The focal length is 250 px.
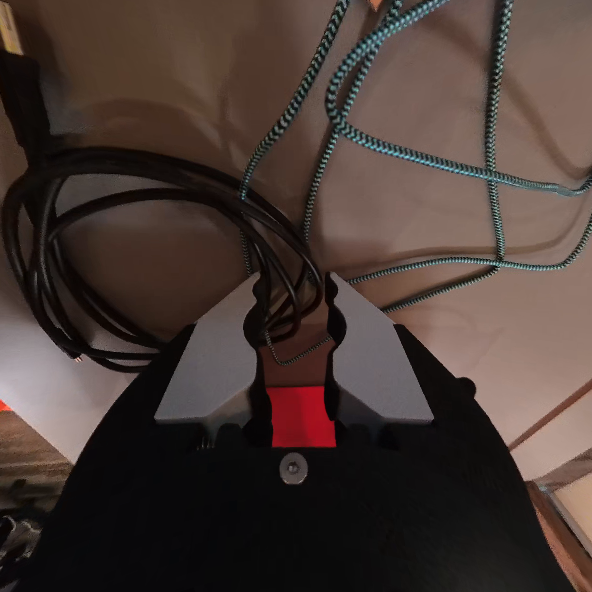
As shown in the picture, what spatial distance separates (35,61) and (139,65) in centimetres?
3.3

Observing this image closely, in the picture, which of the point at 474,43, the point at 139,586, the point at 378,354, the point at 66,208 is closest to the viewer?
the point at 139,586

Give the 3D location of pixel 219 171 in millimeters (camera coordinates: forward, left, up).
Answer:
(120, 37, 60)

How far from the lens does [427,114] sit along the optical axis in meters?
0.12

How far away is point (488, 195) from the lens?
143 mm

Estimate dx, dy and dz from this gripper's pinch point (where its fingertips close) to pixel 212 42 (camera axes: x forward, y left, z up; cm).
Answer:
(-5.7, 3.2, 8.5)

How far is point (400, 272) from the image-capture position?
0.554ft

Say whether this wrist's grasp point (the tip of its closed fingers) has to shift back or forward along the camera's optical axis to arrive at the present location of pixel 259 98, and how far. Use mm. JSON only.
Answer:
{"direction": "back", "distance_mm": 46}

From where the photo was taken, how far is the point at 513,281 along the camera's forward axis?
7.20 inches

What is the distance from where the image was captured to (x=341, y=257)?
0.518 ft

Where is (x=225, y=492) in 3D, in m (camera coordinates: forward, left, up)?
(0.047, 0.013, -0.037)

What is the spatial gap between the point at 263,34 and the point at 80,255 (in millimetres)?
142

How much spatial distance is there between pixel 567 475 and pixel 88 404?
5016 millimetres

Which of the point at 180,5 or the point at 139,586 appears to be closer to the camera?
the point at 139,586

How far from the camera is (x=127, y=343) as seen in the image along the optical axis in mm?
183

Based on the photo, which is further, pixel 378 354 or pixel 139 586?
pixel 378 354

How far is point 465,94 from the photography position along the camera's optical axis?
0.372ft

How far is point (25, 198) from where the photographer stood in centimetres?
10.7

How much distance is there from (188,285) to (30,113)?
0.10 meters

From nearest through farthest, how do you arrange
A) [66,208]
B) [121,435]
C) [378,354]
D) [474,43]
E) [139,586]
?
[139,586], [121,435], [378,354], [474,43], [66,208]

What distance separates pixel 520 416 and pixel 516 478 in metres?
0.38

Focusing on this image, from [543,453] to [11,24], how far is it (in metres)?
0.70

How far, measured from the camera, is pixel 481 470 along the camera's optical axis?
0.175ft

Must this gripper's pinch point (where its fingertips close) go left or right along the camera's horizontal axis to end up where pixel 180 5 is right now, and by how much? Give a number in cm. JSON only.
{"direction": "left", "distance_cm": 4.2}

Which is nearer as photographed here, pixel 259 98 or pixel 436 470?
pixel 436 470

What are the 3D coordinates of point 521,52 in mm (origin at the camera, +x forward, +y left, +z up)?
(106, -97, 104)

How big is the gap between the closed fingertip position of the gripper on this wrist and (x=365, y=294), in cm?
5.6
